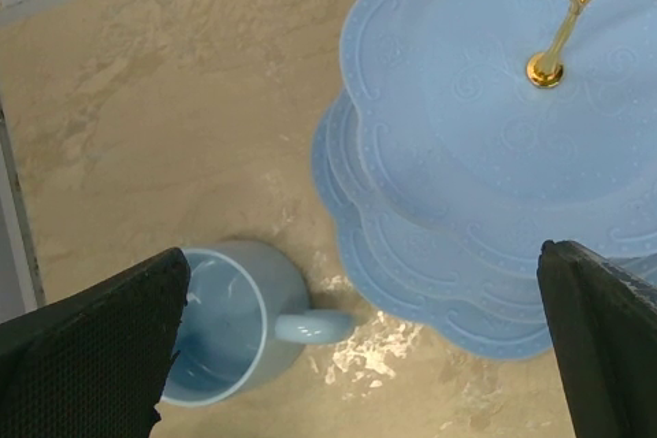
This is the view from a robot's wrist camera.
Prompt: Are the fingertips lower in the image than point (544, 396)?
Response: No.

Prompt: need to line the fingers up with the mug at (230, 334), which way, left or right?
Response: From what I can see, left.

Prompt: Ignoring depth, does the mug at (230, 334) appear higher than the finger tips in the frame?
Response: No.

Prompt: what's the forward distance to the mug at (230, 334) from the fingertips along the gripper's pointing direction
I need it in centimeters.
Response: About 10.4 centimeters.

